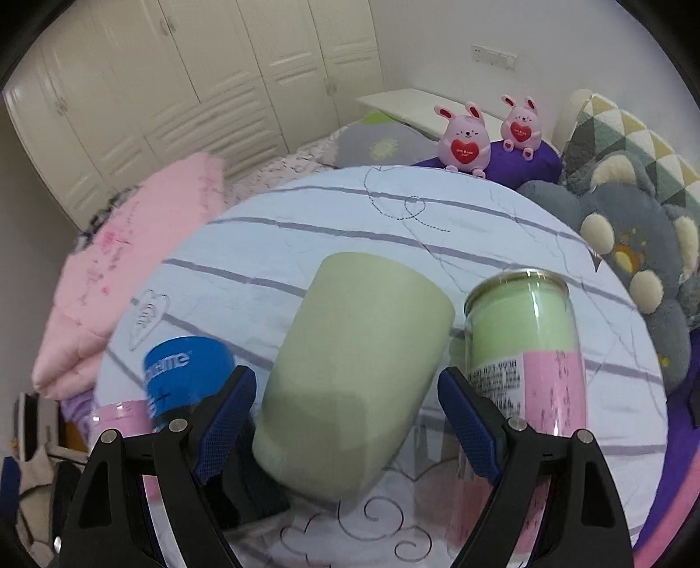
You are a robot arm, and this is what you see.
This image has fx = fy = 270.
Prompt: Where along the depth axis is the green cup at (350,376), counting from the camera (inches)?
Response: 4.0 inches

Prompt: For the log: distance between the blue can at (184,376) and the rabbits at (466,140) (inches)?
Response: 22.2 inches

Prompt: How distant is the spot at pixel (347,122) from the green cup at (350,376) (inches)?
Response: 78.5 inches

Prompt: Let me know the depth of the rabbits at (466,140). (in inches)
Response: 16.6 inches

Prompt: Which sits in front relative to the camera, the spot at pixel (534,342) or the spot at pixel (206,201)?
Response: the spot at pixel (534,342)

